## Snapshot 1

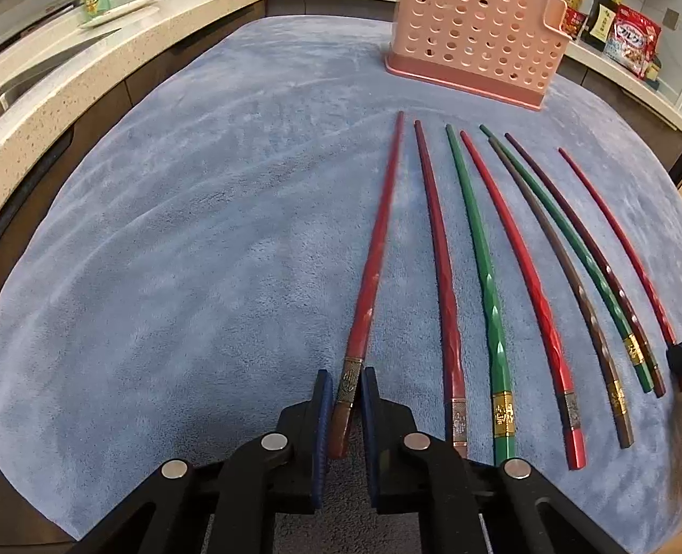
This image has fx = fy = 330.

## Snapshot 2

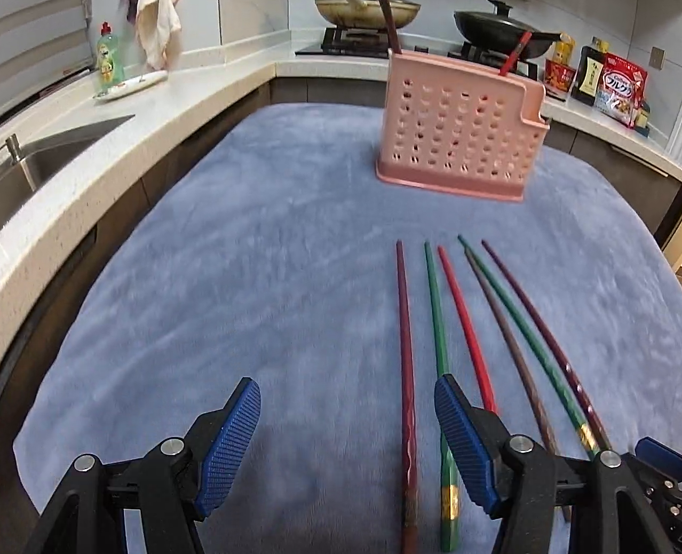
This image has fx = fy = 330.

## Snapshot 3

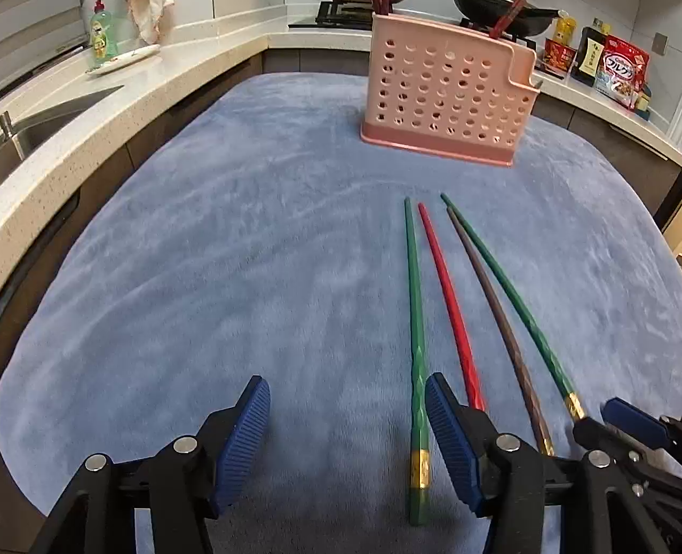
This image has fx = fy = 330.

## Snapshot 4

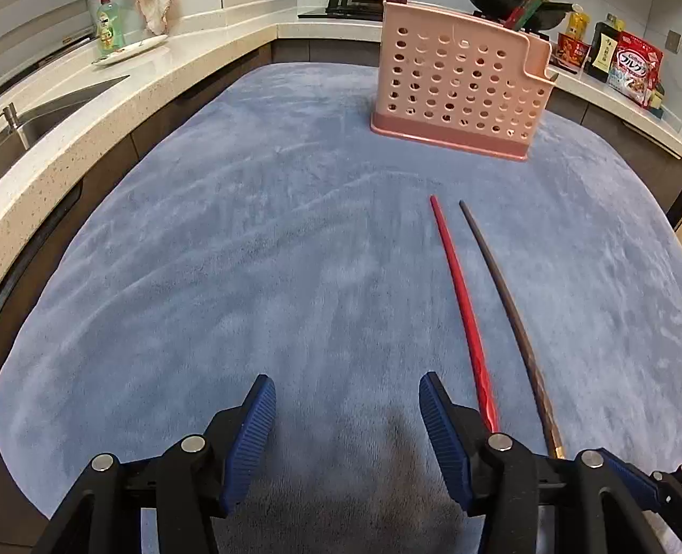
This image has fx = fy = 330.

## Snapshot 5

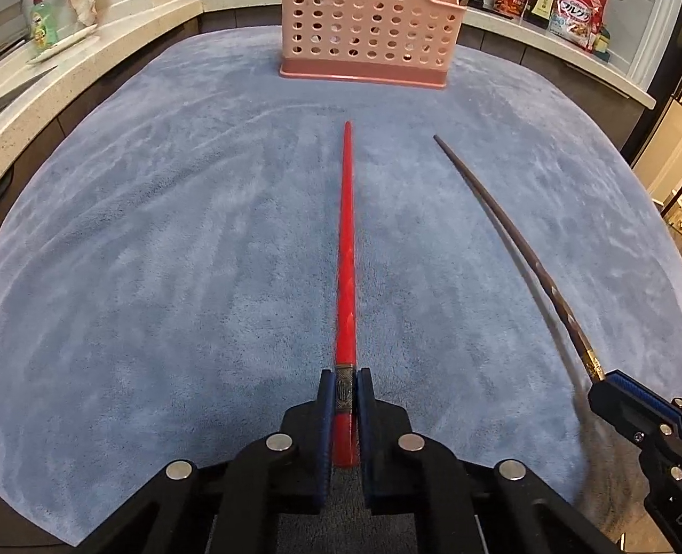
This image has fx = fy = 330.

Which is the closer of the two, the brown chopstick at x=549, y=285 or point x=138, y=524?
Point x=138, y=524
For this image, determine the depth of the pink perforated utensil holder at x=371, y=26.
251 mm
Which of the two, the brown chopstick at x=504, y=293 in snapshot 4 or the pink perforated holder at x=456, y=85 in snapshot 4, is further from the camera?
The pink perforated holder
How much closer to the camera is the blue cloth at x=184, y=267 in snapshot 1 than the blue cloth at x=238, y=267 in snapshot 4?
57 mm
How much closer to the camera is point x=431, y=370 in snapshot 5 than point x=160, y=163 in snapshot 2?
237 mm
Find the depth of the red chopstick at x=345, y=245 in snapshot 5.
168 mm
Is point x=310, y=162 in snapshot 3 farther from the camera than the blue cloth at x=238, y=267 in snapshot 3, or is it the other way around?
Point x=310, y=162 in snapshot 3
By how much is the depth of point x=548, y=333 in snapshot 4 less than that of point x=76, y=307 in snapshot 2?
66 mm
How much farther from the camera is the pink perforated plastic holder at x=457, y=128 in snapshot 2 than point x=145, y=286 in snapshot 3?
98 mm
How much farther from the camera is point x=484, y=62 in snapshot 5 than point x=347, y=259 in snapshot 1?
265 mm
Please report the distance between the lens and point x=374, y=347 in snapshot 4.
175 mm
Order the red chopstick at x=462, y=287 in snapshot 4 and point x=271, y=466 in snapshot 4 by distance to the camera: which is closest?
Point x=271, y=466 in snapshot 4
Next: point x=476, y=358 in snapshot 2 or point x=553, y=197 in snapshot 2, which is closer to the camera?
Point x=476, y=358 in snapshot 2
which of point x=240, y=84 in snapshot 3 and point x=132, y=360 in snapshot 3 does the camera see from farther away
Point x=240, y=84 in snapshot 3
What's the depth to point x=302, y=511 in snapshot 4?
121 mm
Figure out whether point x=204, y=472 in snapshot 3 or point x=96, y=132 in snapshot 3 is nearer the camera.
Point x=204, y=472 in snapshot 3
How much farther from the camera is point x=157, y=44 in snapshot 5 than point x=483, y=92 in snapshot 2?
157 mm
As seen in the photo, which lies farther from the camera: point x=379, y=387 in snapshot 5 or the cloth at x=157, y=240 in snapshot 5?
The cloth at x=157, y=240 in snapshot 5
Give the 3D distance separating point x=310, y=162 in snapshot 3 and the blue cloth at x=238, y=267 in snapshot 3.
141 mm
